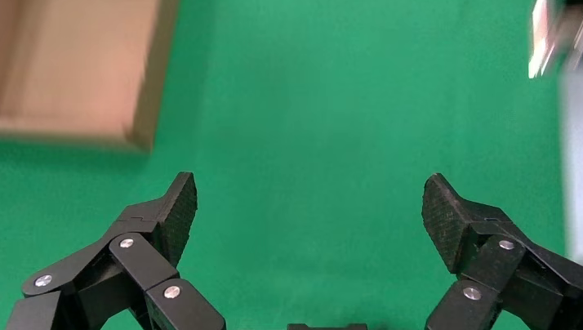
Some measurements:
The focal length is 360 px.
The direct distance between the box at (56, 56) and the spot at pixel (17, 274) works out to 21.9 cm.
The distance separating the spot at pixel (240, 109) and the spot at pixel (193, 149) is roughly 5.9 cm.
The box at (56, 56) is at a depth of 36.3 cm.
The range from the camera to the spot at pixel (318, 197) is 33.2 cm.
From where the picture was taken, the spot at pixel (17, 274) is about 32.5 cm away.
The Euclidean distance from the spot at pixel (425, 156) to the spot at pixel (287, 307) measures 18.9 cm.
